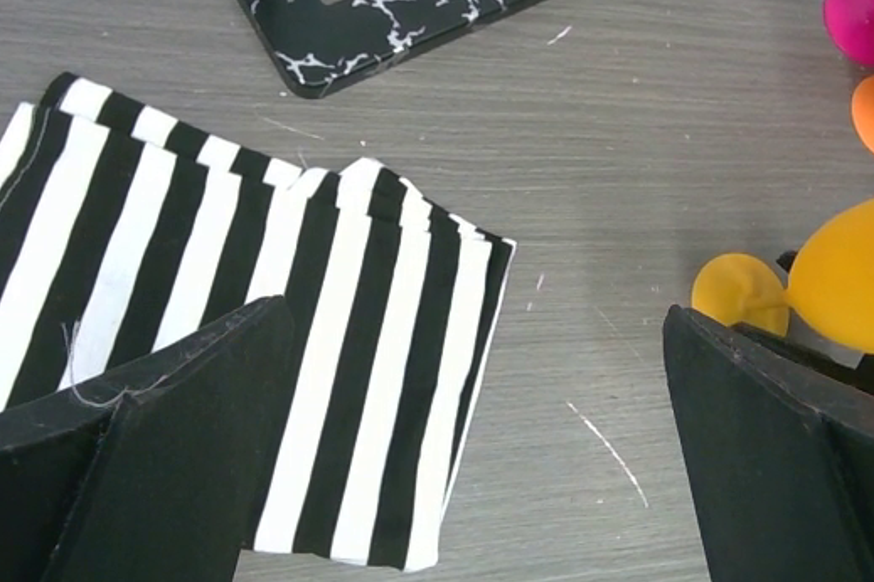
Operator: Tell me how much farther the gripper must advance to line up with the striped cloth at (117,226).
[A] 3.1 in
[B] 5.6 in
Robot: [B] 5.6 in
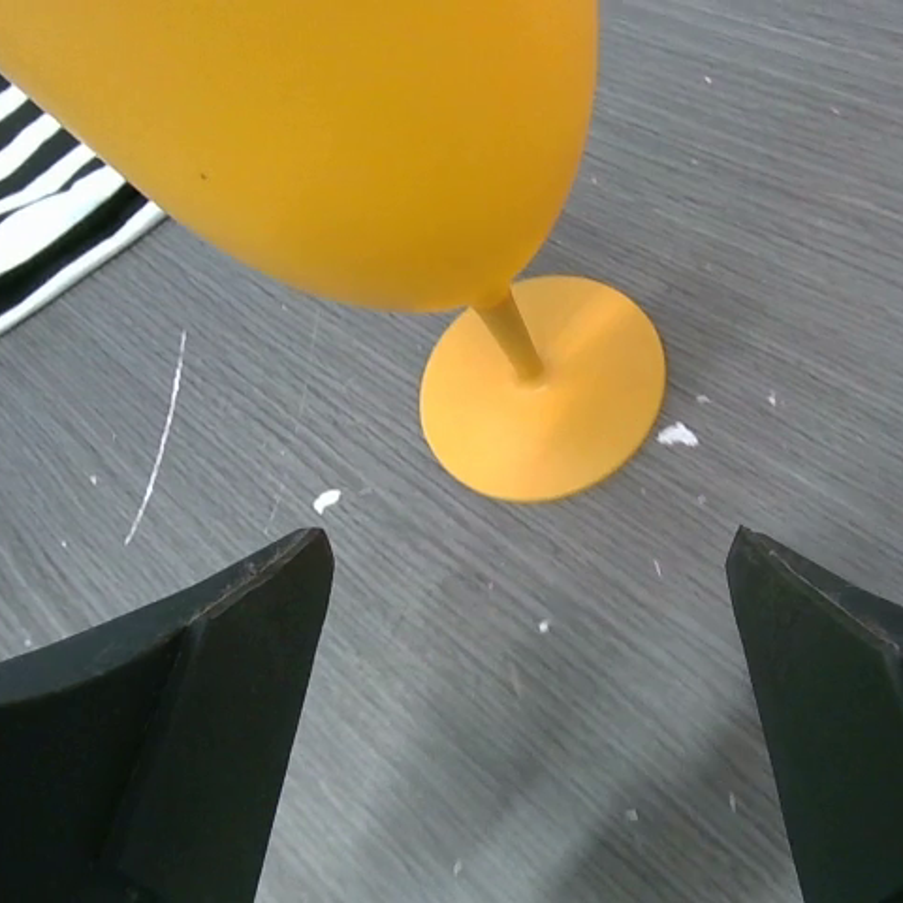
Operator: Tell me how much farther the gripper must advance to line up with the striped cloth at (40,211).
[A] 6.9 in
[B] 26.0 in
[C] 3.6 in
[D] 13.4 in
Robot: [A] 6.9 in
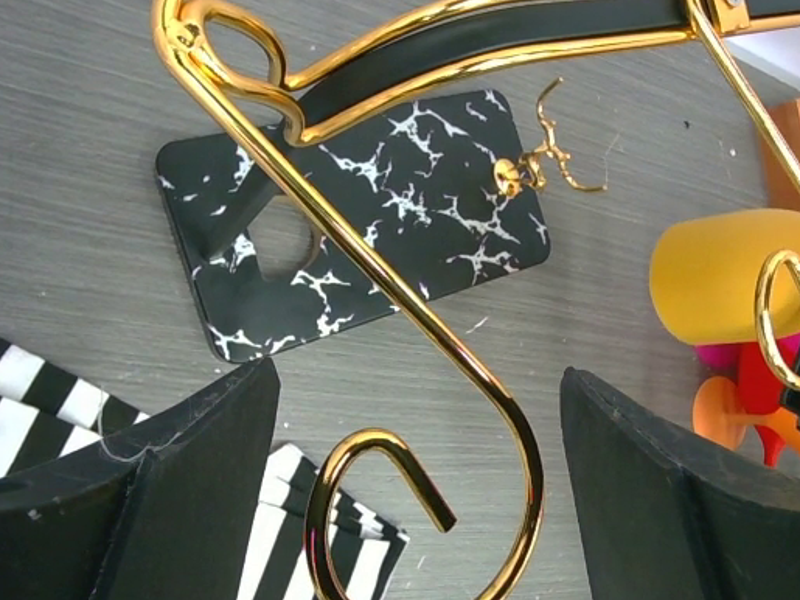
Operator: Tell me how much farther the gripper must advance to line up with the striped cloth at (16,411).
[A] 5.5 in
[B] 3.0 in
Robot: [B] 3.0 in
